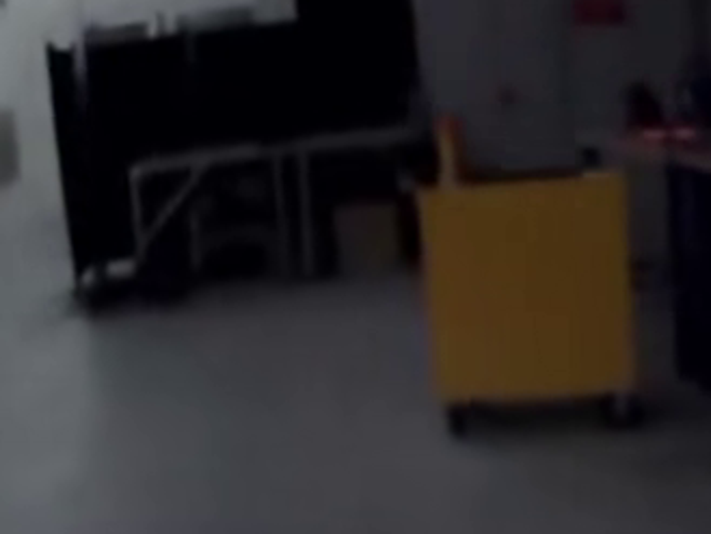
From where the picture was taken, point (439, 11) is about 21.4 ft away.
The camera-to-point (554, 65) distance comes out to 21.1 ft.
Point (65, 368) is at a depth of 18.1 ft.
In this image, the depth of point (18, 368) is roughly 18.4 ft.
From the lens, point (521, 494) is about 11.5 ft away.
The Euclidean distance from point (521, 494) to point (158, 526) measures 3.6 ft.
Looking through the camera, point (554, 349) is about 13.0 ft away.
